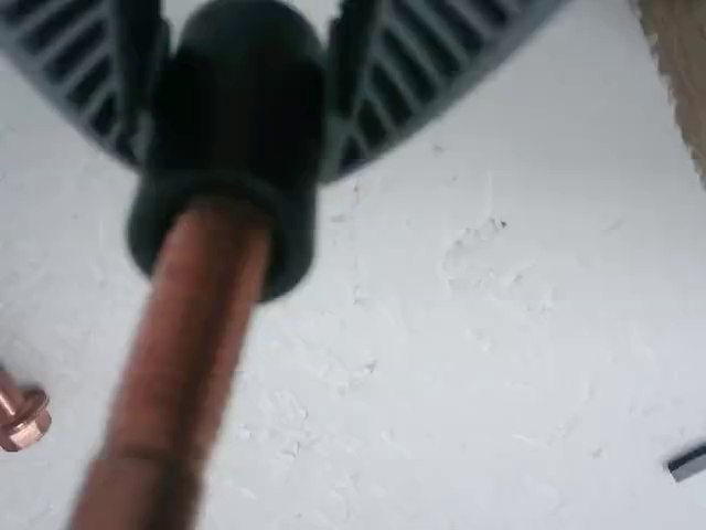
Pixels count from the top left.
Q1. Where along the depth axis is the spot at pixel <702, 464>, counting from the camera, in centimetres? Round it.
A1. 21 cm

